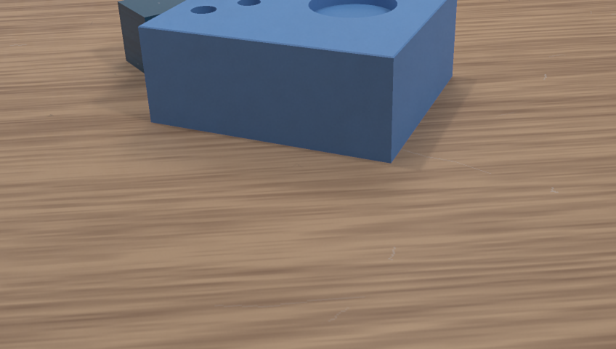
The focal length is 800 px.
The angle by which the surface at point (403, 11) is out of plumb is 90°.
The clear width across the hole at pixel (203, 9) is 12 mm.
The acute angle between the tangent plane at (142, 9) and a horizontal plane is 0°.
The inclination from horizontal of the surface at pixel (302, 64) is 90°.
